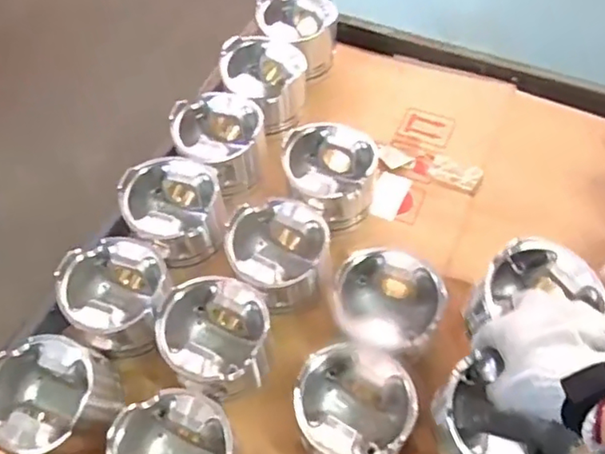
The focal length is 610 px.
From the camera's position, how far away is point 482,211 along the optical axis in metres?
0.767

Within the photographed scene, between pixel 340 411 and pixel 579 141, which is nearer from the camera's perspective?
pixel 340 411

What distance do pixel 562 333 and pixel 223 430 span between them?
1.012 ft

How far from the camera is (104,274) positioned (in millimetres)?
687

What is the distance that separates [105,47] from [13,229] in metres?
0.573

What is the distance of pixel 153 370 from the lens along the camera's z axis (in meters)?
0.669

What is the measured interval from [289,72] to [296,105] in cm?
4.5

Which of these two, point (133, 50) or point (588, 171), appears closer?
point (588, 171)

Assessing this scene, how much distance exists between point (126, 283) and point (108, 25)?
4.186 feet

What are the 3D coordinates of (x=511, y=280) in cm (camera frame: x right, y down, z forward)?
(21.2, 5.5, 61.5)

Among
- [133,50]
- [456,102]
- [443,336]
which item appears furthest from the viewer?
[133,50]

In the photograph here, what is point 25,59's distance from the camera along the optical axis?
5.353 ft

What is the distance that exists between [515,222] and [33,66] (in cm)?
137.3

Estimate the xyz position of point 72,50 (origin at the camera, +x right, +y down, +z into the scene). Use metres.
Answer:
(-0.623, -0.477, 1.645)

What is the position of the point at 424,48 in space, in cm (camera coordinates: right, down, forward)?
(18.1, -26.4, 89.4)

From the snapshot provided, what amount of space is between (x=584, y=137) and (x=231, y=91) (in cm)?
48.0

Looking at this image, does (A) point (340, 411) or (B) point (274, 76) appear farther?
(B) point (274, 76)

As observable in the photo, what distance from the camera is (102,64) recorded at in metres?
1.620

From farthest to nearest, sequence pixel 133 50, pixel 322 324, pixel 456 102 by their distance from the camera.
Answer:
pixel 133 50, pixel 456 102, pixel 322 324

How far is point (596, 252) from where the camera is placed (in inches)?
29.26

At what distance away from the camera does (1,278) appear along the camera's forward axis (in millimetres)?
1322

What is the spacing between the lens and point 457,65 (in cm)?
86.6

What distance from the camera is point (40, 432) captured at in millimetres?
572
